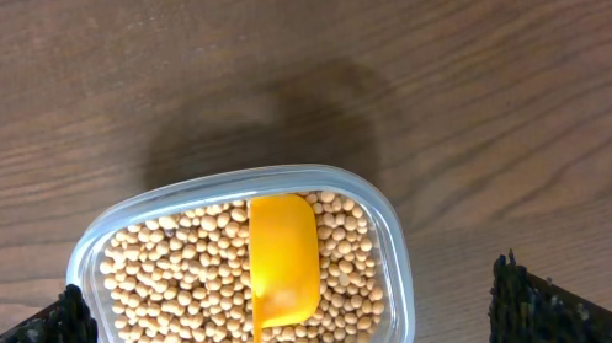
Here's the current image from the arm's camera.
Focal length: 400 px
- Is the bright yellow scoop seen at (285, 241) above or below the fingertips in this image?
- above
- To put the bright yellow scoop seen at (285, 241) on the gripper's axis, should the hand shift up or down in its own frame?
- down
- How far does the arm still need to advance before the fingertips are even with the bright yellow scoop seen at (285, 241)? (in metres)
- 0.087 m
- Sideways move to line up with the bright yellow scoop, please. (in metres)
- right: 0.003 m
